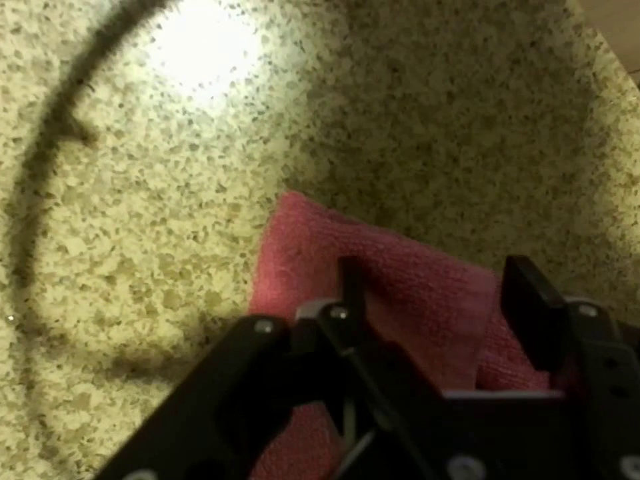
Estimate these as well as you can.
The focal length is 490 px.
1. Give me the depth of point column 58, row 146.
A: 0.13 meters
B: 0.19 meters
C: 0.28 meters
B
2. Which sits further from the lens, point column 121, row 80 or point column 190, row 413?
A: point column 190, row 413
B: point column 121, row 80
B
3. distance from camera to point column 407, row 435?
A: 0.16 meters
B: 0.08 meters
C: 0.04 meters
B
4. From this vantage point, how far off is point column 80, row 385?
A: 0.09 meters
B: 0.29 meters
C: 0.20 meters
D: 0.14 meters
C
